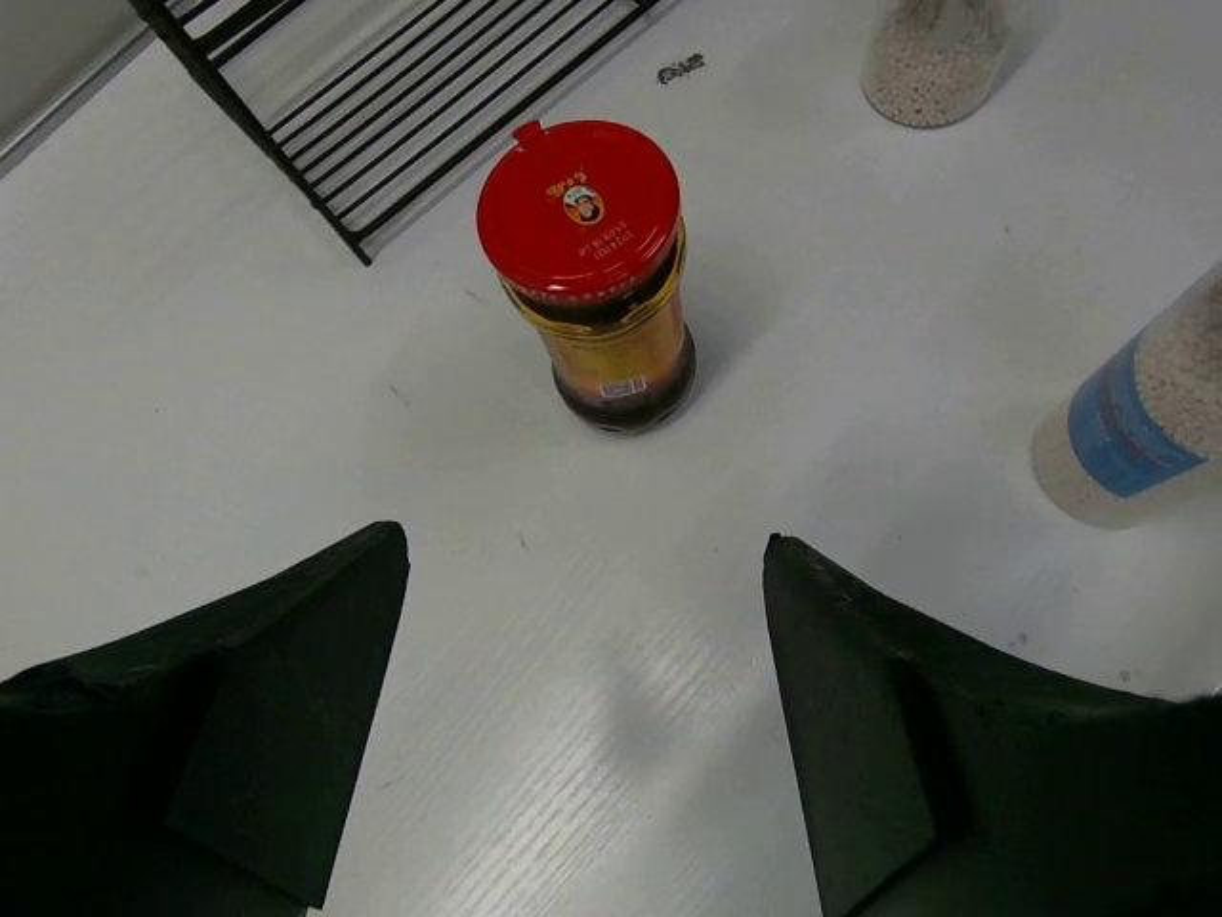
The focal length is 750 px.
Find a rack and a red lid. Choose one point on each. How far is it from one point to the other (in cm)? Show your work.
Rack: at (392, 100), depth ~ 44.0 cm
Red lid: at (579, 205), depth ~ 23.5 cm
Gap across the image ~ 17.9 cm
Depth gap = 44.0 - 23.5 = 20.5 cm
Total distance = sqrt(gap across the image**2 + depth gap**2) = sqrt(17.9**2 + 20.5**2) = 27.2 cm
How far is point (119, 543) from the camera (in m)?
0.375
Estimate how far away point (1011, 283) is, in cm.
35.0
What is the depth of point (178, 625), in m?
0.092
